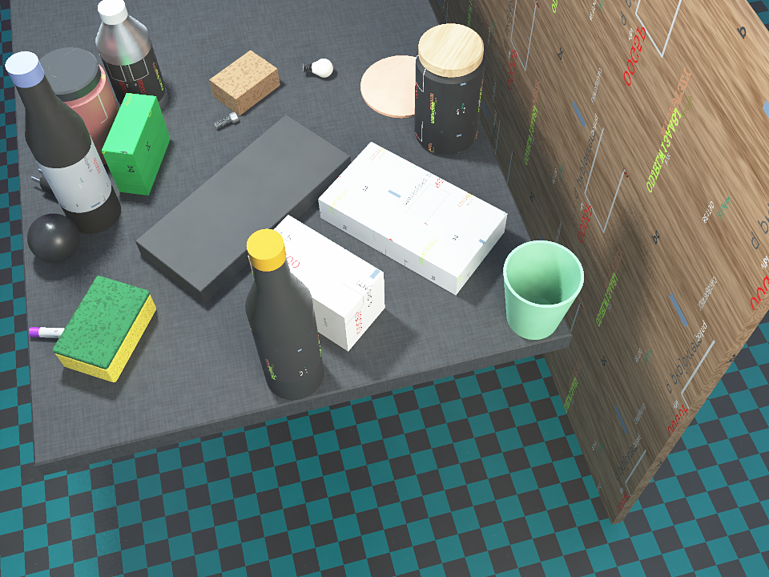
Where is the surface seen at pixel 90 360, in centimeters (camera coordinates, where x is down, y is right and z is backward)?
(7.1, -29.0, -87.6)

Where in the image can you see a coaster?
(391,86)

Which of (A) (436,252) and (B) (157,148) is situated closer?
(A) (436,252)

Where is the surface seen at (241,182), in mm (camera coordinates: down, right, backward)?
(-121, -163, -1007)

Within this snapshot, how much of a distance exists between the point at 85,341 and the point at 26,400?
0.999 meters

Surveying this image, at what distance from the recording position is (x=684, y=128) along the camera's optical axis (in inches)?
40.47

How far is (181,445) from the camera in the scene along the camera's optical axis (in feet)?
5.647

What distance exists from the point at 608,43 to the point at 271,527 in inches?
40.36

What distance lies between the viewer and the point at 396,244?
0.946 metres

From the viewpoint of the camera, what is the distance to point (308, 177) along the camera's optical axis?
1.009 metres

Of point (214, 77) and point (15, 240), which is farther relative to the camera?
point (15, 240)

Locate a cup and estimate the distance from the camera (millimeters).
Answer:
[540, 284], 930 millimeters

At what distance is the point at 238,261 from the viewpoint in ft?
3.140

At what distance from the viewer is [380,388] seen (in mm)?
912

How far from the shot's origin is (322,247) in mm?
901

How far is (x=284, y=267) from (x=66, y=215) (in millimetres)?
384

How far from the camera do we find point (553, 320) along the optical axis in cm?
87.7

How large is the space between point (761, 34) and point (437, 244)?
37.8 centimetres

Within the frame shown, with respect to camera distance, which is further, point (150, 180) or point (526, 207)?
point (526, 207)
